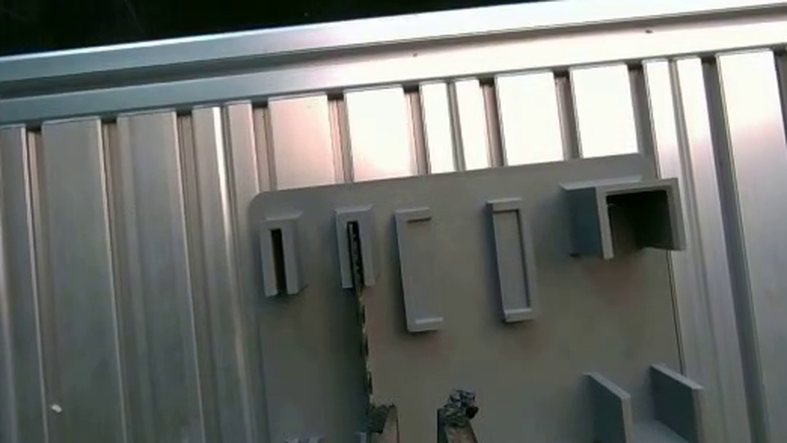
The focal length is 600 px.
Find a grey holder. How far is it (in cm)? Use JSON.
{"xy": [664, 442], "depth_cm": 27.2}
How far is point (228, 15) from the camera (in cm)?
110.5
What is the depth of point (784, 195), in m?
0.310
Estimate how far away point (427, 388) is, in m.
0.296
